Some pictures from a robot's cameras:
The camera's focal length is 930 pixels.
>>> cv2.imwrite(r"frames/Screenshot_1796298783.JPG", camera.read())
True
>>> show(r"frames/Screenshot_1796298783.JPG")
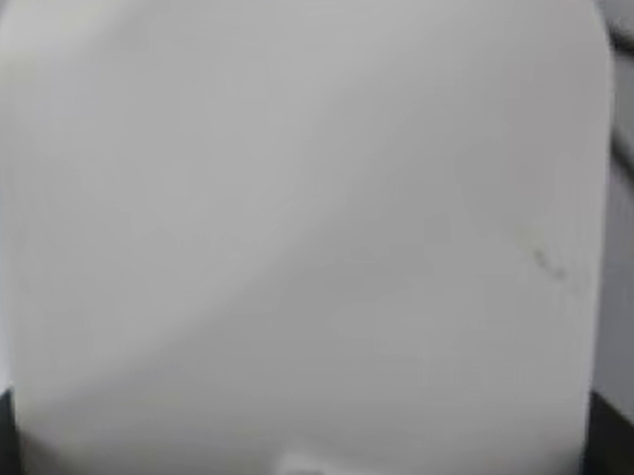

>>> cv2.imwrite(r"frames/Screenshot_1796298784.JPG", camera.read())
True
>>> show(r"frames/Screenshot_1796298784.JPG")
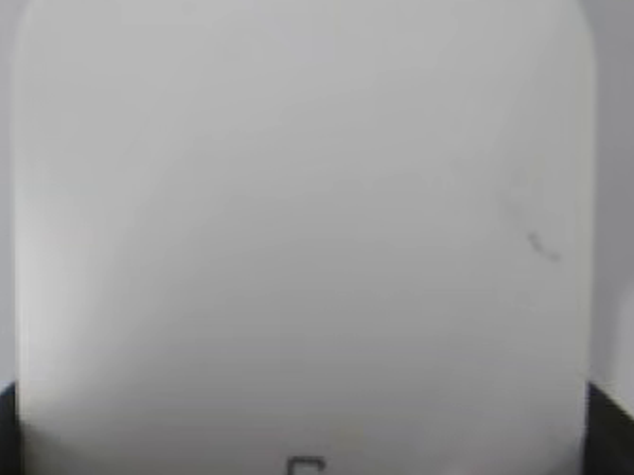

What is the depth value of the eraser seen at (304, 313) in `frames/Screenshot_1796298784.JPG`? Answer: Relative to the camera, the eraser seen at (304, 313) in `frames/Screenshot_1796298784.JPG` sits at a depth of 0.098 metres.
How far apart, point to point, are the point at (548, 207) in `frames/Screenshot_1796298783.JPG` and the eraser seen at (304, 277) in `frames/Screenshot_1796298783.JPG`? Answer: The direct distance between the point at (548, 207) in `frames/Screenshot_1796298783.JPG` and the eraser seen at (304, 277) in `frames/Screenshot_1796298783.JPG` works out to 0.026 metres.
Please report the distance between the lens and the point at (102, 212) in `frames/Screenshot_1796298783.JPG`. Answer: The camera sees the point at (102, 212) in `frames/Screenshot_1796298783.JPG` at a depth of 0.096 metres.
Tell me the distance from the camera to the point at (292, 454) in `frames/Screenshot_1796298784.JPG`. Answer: The distance from the camera to the point at (292, 454) in `frames/Screenshot_1796298784.JPG` is 0.099 metres.
